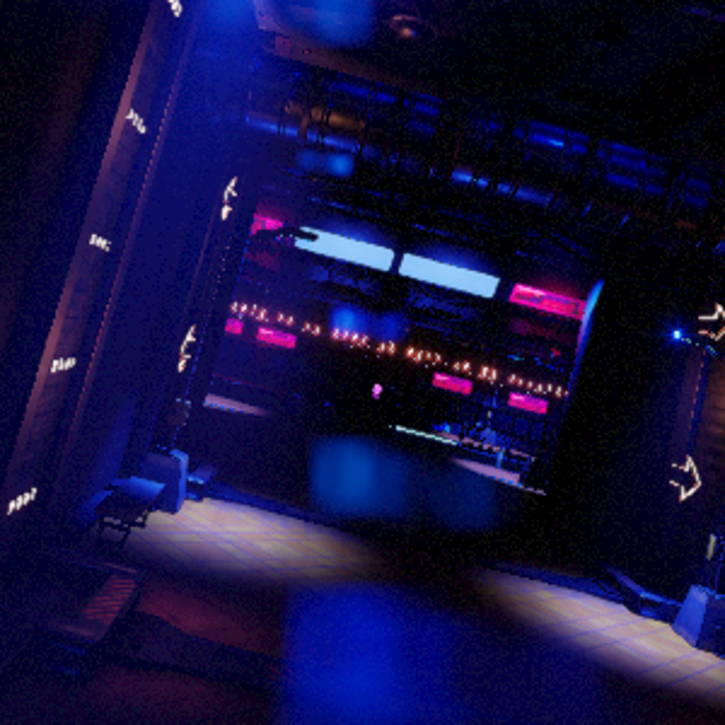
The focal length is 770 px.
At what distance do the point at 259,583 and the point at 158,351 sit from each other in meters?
5.99

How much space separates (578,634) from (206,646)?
316 inches

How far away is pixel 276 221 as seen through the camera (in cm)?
3482

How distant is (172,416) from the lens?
1604 centimetres

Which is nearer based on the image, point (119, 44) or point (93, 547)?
point (119, 44)

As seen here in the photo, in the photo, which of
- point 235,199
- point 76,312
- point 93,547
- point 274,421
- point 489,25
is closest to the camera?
point 489,25

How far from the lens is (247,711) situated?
9.20m

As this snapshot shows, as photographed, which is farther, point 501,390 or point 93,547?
point 501,390

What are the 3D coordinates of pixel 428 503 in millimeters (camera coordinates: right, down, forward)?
(1969, 4059, 24552)

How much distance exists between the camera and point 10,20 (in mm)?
6194

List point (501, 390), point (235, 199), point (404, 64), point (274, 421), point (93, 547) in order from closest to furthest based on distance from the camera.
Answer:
point (404, 64) < point (93, 547) < point (235, 199) < point (274, 421) < point (501, 390)

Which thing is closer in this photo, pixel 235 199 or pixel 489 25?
pixel 489 25

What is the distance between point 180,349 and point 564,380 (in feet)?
120

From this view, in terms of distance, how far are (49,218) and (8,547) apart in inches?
171

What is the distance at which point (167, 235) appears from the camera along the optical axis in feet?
49.2

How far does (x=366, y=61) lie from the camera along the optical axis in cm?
1158

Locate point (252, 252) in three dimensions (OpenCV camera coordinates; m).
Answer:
(-5.34, -5.45, 36.73)

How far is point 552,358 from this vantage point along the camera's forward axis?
123 feet

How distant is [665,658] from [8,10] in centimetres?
1519

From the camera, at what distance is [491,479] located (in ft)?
112

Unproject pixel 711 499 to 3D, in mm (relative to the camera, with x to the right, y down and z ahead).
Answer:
(8086, 2991, 19004)

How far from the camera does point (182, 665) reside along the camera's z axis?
9.63 metres

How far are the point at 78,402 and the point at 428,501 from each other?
625 inches
